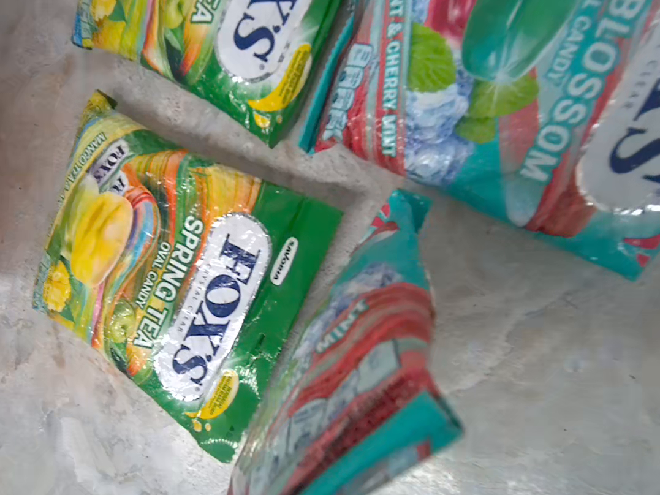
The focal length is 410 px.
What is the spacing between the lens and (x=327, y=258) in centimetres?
21.7

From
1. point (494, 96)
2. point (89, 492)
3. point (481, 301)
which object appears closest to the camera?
point (494, 96)

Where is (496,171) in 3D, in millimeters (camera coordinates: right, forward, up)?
(62, 182, 26)

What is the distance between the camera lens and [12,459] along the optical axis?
0.252 metres

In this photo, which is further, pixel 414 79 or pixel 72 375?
pixel 72 375

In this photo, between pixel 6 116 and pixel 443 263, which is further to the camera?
pixel 6 116

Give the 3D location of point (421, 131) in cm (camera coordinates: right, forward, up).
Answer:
(3.5, 18.4, 4.3)

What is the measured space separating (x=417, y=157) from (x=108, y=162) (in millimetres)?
157

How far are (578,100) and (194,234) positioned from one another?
165 mm

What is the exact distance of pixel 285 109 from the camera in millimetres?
206

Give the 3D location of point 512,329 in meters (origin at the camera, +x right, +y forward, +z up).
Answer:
(0.078, 0.200, -0.036)

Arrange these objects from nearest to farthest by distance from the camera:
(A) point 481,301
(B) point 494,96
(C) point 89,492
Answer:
(B) point 494,96, (A) point 481,301, (C) point 89,492

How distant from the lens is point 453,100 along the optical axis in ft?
0.590

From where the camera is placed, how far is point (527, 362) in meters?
0.198

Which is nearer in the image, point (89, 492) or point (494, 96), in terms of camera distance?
point (494, 96)

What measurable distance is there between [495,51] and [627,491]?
173mm

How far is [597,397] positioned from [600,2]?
13.9cm

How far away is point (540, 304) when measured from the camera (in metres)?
0.199

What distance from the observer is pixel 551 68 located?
17.4cm

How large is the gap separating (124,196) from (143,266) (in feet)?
0.120

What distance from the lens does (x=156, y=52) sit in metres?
0.213

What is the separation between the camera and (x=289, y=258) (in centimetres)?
20.4
